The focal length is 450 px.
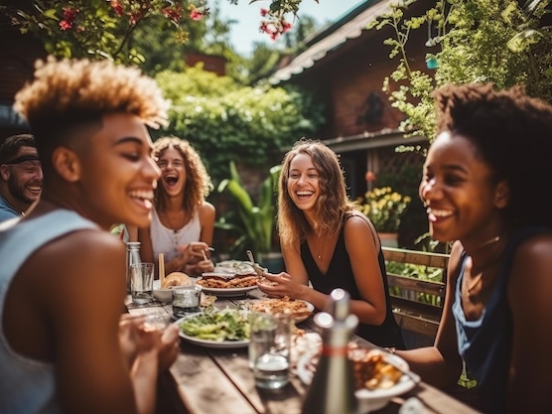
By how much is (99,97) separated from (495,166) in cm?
140

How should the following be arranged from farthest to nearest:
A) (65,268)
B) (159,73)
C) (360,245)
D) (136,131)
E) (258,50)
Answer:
(258,50) → (159,73) → (360,245) → (136,131) → (65,268)

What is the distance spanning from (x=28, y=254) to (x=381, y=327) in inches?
89.6

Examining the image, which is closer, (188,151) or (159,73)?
(188,151)

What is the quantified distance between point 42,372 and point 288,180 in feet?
7.90

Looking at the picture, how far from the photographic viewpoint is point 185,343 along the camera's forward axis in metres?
2.11

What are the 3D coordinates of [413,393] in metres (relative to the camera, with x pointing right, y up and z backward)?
(0.47, -0.63, -1.53)

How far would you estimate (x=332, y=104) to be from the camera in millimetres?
11331

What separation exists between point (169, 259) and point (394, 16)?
2878 mm

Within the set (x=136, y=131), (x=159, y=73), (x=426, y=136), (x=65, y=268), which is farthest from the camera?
(x=159, y=73)

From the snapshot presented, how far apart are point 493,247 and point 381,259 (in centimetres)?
128

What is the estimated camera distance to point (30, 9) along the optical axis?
515cm

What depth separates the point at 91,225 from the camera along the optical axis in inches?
52.0

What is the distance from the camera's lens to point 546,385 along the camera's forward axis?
1.47m

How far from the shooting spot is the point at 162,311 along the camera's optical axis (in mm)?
2690

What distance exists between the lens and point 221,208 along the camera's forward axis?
33.5 ft

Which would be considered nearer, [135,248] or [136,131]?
[136,131]

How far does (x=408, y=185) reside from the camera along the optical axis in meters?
8.03

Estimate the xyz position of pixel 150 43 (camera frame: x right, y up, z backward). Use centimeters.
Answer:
(-569, 743, -2070)

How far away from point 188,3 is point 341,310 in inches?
147

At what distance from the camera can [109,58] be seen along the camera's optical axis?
4.30 m

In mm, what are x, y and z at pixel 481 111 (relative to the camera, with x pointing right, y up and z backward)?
(788, 366, -1734)

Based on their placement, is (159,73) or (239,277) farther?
(159,73)
